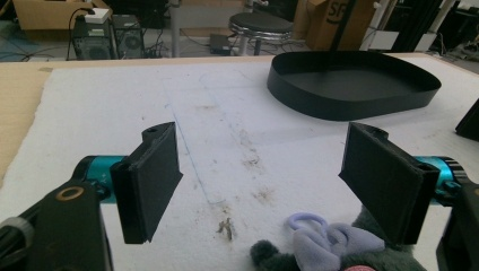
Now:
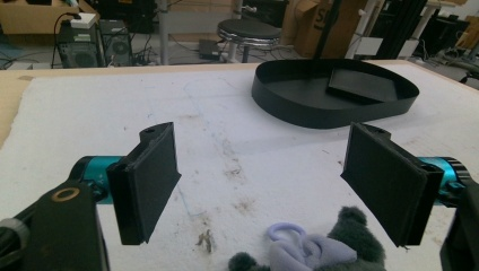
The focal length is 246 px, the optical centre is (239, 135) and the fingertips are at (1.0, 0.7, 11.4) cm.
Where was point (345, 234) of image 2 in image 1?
[370, 223]
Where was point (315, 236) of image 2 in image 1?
[340, 225]
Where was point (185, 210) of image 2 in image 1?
[205, 198]
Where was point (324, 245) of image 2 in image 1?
[350, 233]
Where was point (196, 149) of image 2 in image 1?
[213, 139]
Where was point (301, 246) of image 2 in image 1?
[324, 235]
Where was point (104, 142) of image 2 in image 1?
[123, 131]
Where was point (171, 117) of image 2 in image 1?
[187, 108]
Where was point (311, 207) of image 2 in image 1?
[331, 198]
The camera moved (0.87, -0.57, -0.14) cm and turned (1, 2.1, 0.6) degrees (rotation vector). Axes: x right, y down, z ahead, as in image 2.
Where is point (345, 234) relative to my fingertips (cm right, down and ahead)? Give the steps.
In image 1: (370, 223)
Lens distortion: small, but the point shifts too little to triangulate reliably
Depth ≈ 14.2 cm
Right of the camera = (x - centre x) · depth / focal length = (345 - 239) · 14.2 / 246 = 6.1 cm
Down from the camera = (y - centre y) · depth / focal length = (234 - 135) · 14.2 / 246 = 5.7 cm
Offset = (right, down, depth) - fingertips = (6.1, 5.7, 14.2) - (1.0, 0.7, 11.4) = (5.1, 5.0, 2.8) cm
Would closing now pinch that exact spot? no
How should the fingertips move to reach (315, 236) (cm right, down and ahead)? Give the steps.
In image 1: (340, 225)
Lens distortion: small
Corrected for the turn = (340, 225) rotated by (-1, -2.1, -0.6) degrees = (331, 228)
Shift in x = 331 - 315 = 16 px
Pixels from centre = 331 - 239 = 92 px
Depth = (focal length · move right - pixels from centre · move ahead) / shift = (246 · 0.87 - 92 · (-0.14)) / 16 = (214.02 - (-12.88)) / 16 = 226.9 / 16 = 14.2 cm
Right of the camera = (x - centre x) · depth / focal length = (315 - 239) · 14.2 / 246 = 4.4 cm
Down from the camera = (y - centre y) · depth / focal length = (236 - 135) · 14.2 / 246 = 5.8 cm
Offset = (right, down, depth) - fingertips = (4.4, 5.8, 14.2) - (1.0, 0.7, 11.4) = (3.4, 5.1, 2.8) cm
Would closing now pinch that exact spot? no
